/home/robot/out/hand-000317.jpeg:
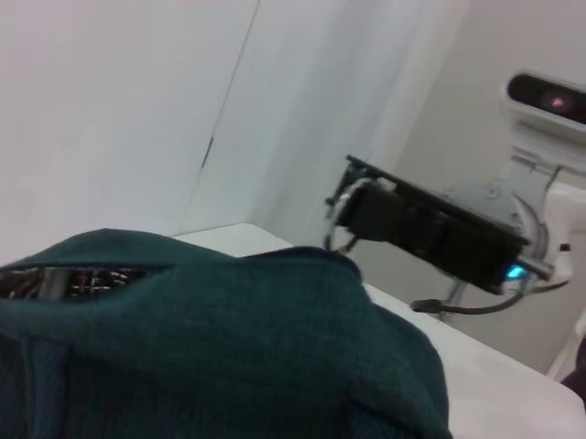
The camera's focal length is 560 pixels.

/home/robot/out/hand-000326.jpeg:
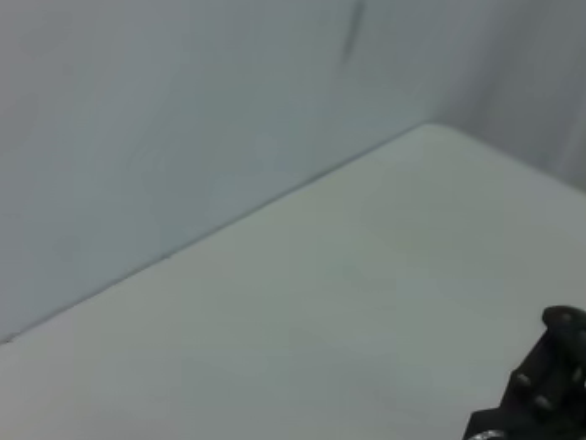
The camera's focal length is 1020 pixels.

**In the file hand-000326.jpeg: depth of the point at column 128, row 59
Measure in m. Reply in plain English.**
The range from the camera to the point at column 128, row 59 is 0.52 m.

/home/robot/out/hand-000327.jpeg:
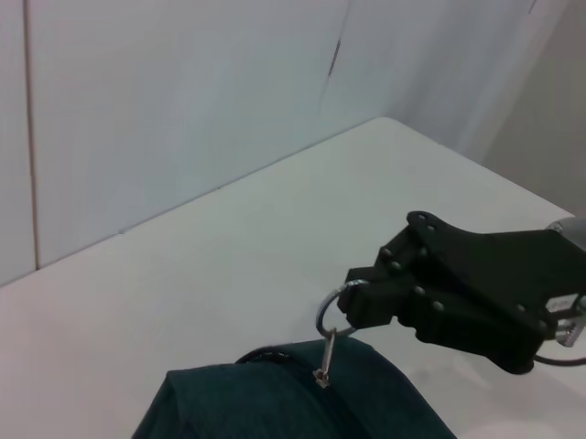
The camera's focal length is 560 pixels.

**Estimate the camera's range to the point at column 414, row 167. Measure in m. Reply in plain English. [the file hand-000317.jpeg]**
Seen from the camera, the point at column 414, row 167 lies at a depth of 1.82 m.

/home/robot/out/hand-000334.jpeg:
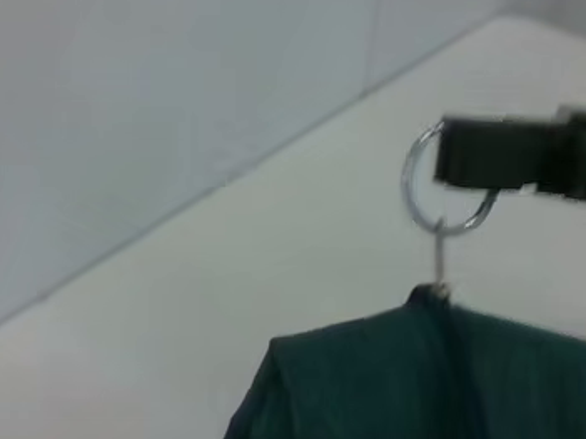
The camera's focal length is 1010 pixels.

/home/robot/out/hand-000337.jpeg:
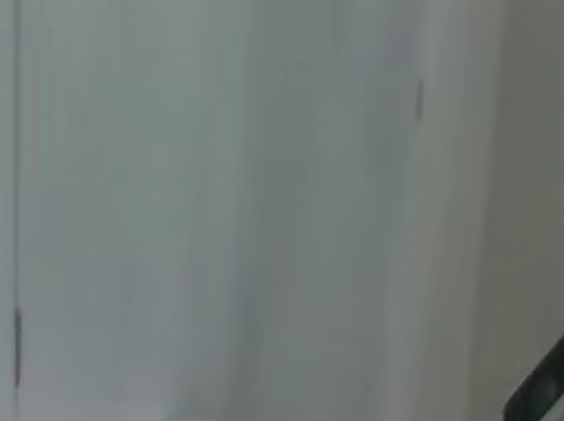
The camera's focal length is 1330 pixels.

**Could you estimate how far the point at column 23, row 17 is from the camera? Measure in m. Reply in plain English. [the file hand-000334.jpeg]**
The distance from the camera to the point at column 23, row 17 is 0.44 m.

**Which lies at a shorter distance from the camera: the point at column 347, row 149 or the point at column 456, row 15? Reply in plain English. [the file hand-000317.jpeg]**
Of the point at column 347, row 149 and the point at column 456, row 15, nearest the camera position is the point at column 347, row 149.

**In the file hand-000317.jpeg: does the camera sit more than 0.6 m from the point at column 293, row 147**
Yes.

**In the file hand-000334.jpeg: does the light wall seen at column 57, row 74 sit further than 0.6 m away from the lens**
No.

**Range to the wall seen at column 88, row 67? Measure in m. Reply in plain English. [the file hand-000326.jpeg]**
The camera depth at the wall seen at column 88, row 67 is 0.50 m.

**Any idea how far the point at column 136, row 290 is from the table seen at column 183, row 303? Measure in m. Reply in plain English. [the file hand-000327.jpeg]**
The direct distance between the point at column 136, row 290 and the table seen at column 183, row 303 works out to 0.04 m.

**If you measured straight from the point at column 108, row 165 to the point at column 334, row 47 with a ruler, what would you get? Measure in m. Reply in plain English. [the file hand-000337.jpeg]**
From the point at column 108, row 165 to the point at column 334, row 47 it is 0.39 m.

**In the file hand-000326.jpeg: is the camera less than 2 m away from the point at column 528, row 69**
Yes.

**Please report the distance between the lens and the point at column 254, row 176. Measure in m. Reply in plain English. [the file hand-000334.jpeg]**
By my estimate, the point at column 254, row 176 is 0.65 m from the camera.

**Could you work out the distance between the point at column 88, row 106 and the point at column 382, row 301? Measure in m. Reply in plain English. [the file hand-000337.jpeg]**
Measured point to point, the point at column 88, row 106 and the point at column 382, row 301 are 0.70 m apart.

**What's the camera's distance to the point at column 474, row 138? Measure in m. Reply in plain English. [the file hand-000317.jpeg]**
The camera depth at the point at column 474, row 138 is 1.75 m.

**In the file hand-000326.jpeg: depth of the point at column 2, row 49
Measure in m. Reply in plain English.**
Relative to the camera, the point at column 2, row 49 sits at a depth of 0.45 m.

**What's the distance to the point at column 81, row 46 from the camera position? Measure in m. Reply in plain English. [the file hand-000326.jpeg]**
The z-distance from the camera to the point at column 81, row 46 is 0.49 m.

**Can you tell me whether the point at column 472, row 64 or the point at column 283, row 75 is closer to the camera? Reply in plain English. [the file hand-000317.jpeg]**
Looking at the point at column 472, row 64 and the point at column 283, row 75, the camera sits closer to the point at column 283, row 75.

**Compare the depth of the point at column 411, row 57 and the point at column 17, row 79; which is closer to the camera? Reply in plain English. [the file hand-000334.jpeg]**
Of the point at column 411, row 57 and the point at column 17, row 79, the camera is closer to the point at column 17, row 79.

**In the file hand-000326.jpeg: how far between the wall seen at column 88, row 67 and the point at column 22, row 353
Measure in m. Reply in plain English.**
The direct distance between the wall seen at column 88, row 67 and the point at column 22, row 353 works out to 0.16 m.

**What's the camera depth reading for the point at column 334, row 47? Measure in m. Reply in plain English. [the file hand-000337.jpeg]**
The z-distance from the camera to the point at column 334, row 47 is 1.14 m.

